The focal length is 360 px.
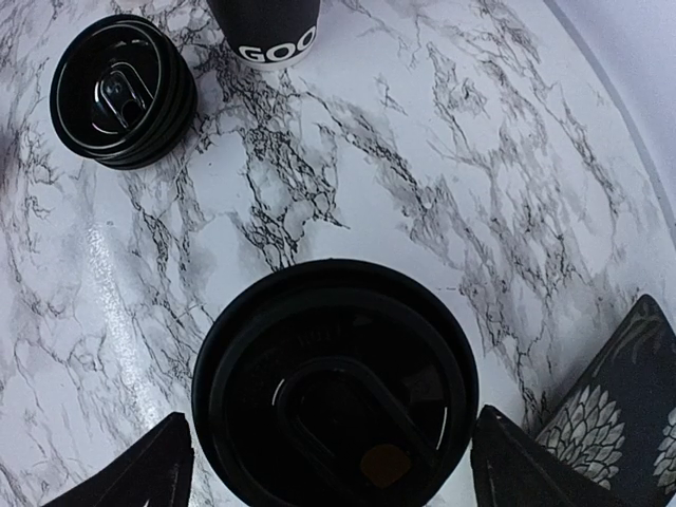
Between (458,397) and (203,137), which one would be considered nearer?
(458,397)

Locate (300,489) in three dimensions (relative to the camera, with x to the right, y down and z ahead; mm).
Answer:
(-8, 67, 87)

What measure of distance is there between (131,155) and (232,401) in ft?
0.557

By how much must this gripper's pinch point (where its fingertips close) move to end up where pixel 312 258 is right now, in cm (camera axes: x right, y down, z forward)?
(-1.2, -4.7, 12.5)

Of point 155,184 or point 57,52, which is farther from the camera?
point 57,52

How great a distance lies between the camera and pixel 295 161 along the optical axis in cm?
22.8

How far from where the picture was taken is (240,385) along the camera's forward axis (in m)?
0.089

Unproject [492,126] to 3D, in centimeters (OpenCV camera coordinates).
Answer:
(11.8, -9.0, 23.4)

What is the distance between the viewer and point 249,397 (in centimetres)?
8.9

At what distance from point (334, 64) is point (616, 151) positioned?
24.6cm

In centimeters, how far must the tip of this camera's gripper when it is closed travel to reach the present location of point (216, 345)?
4.2

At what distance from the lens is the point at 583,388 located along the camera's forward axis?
18.8cm

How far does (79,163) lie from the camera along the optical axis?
0.227 meters

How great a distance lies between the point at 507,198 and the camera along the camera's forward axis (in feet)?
0.742

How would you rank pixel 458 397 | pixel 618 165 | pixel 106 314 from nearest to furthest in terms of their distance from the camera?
pixel 458 397, pixel 106 314, pixel 618 165

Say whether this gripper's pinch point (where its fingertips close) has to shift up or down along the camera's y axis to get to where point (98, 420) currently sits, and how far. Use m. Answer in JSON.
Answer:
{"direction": "down", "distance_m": 0.066}

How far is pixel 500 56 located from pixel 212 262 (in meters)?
0.269

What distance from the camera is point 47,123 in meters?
0.233

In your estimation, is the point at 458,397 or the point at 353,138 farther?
the point at 353,138

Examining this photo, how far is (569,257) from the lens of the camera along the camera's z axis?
220mm

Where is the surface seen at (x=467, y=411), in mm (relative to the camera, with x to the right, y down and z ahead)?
(39, 45, 91)

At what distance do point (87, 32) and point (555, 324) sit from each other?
1.181ft

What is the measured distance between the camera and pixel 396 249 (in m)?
0.220

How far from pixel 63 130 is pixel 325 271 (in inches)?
7.71

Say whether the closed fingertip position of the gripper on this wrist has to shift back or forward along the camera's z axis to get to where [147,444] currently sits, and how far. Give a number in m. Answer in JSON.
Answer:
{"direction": "back", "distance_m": 0.021}

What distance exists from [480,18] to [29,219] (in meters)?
0.409

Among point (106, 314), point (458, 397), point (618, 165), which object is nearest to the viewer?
point (458, 397)
